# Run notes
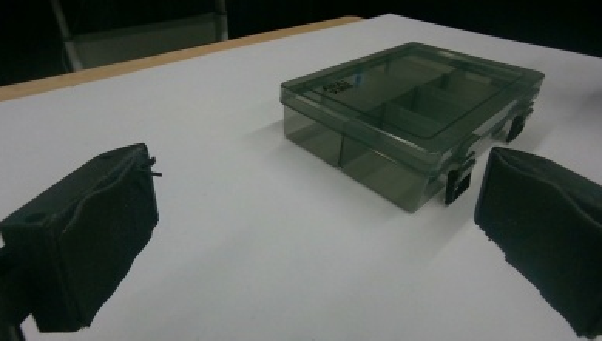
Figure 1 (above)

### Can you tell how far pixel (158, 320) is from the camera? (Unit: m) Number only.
0.151

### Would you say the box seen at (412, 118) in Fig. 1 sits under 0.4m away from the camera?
Yes.

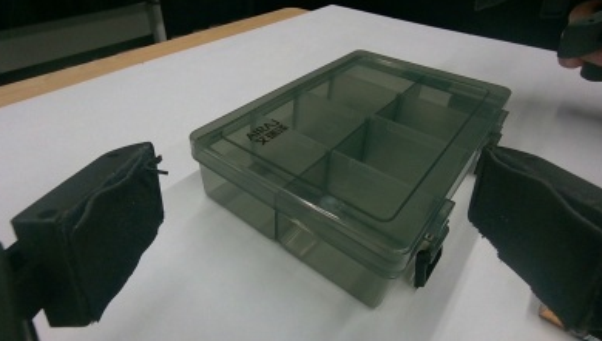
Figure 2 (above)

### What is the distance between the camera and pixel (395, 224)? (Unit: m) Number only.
0.145

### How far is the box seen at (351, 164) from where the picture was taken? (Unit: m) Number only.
0.189

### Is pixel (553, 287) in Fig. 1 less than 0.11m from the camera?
Yes.

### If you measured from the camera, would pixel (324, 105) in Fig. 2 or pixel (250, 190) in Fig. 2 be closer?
pixel (250, 190) in Fig. 2

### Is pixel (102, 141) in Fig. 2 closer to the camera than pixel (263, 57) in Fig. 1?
Yes.

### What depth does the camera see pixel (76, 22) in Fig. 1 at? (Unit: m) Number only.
1.379

